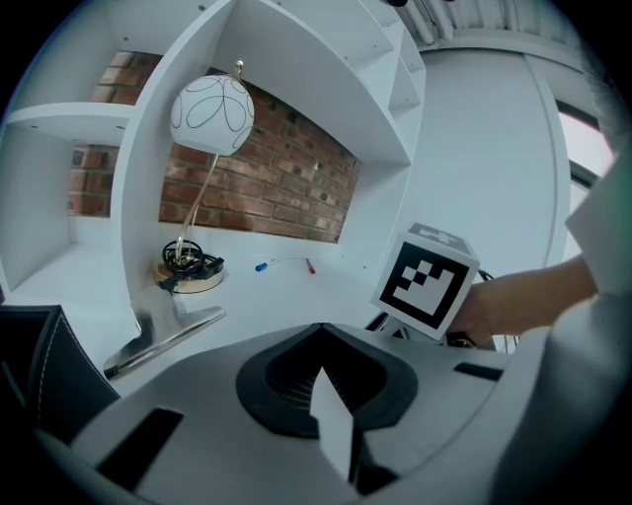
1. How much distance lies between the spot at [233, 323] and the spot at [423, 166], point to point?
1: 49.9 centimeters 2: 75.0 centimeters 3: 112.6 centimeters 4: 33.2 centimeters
2
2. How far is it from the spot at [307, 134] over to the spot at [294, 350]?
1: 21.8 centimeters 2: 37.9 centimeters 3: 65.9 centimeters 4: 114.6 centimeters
3
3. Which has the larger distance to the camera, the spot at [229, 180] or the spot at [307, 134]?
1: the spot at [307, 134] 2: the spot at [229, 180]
1
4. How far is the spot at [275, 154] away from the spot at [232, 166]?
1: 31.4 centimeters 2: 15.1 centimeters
2
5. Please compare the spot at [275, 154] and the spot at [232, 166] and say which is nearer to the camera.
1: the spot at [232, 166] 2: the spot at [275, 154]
1
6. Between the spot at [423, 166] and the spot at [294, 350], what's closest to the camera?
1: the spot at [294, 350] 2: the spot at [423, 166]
1
